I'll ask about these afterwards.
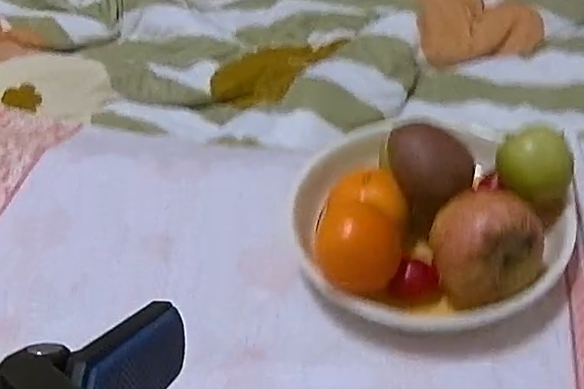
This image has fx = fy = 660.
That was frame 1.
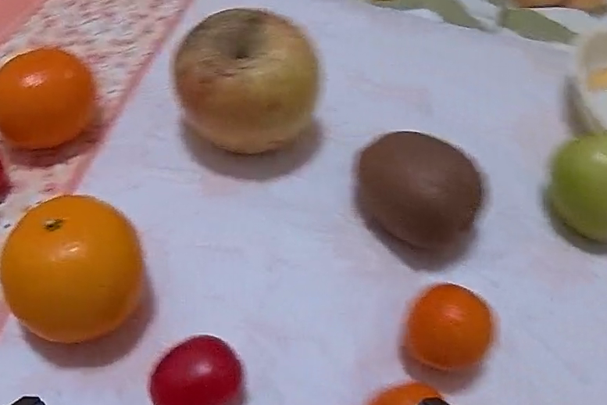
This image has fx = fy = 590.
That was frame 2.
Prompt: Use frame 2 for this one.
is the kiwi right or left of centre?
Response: right

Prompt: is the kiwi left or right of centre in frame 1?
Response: right

